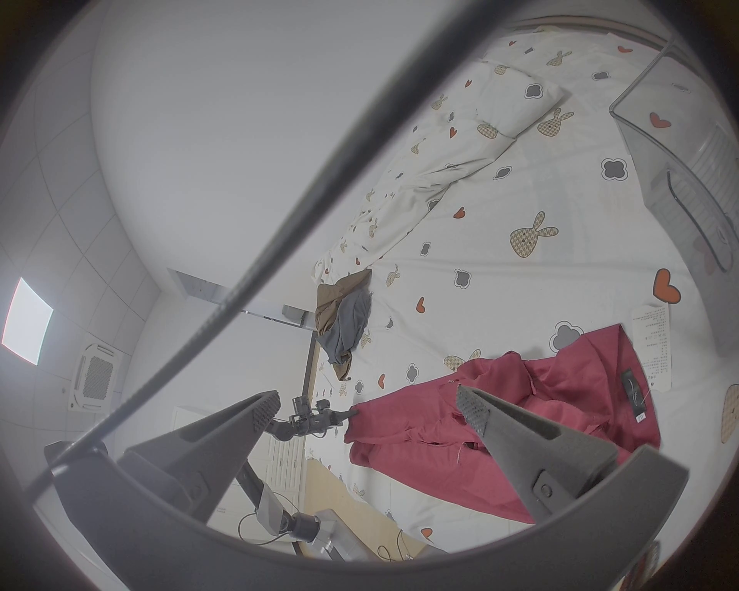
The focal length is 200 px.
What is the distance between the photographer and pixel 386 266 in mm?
775

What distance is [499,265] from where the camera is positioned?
31.9 cm

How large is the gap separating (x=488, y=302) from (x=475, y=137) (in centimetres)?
38.1

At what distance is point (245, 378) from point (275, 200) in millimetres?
2730

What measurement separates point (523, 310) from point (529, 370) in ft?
0.301

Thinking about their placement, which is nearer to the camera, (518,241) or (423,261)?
(518,241)

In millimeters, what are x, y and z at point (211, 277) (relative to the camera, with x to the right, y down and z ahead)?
(-1895, -214, 2036)

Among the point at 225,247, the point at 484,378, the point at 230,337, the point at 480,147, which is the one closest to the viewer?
the point at 484,378

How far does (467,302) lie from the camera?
36.7cm

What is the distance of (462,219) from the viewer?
1.423ft

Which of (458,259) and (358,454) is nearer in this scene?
(458,259)

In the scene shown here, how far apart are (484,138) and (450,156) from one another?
0.111 metres

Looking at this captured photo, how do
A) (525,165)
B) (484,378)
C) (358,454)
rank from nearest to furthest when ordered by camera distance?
(484,378) → (525,165) → (358,454)

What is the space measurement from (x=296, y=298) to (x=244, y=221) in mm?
1125

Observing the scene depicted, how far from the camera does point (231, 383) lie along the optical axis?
251.4 centimetres

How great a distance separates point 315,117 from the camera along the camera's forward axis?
752mm

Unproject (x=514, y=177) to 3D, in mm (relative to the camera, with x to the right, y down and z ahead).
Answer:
(294, -238, 311)

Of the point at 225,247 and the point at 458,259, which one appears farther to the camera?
the point at 225,247

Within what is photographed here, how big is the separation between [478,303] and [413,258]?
0.296 metres

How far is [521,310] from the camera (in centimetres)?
25.9

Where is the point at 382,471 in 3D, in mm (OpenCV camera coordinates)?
(33, 411, 376)

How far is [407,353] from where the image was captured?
0.494 meters

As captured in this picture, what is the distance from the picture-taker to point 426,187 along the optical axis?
535 mm
